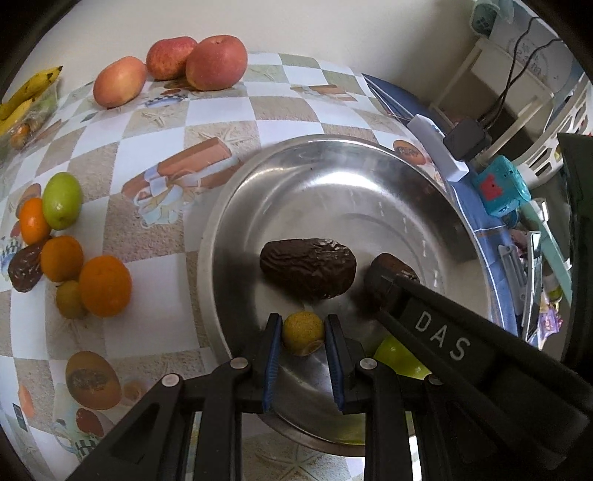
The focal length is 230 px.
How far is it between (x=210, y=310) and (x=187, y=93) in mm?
254

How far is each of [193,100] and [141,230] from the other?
6.47 inches

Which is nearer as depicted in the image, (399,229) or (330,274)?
(330,274)

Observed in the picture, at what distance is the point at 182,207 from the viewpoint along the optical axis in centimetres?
14.3

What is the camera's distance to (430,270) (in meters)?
0.185

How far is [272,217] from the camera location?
155 millimetres

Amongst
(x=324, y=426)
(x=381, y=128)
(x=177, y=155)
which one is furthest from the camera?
(x=381, y=128)

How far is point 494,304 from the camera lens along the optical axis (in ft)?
0.644

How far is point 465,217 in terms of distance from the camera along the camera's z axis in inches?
9.08

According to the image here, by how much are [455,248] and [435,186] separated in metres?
0.063

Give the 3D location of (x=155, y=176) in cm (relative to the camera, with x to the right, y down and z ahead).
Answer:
(-11.4, -6.5, 14.3)

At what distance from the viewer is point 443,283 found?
0.183 metres

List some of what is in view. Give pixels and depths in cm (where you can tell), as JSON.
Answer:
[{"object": "green fruit", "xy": [62, 205]}, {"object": "small yellow-green fruit", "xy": [303, 332], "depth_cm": 11.0}, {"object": "brown fruit", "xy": [24, 269]}, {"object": "steel bowl", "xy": [333, 155], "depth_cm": 17.0}]

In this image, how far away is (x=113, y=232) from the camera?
0.400 feet

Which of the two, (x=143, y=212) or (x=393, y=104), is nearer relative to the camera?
(x=143, y=212)

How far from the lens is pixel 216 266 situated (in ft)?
0.352

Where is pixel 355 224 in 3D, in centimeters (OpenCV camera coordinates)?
(4.4, -2.9, 17.8)

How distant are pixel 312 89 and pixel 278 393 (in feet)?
1.138
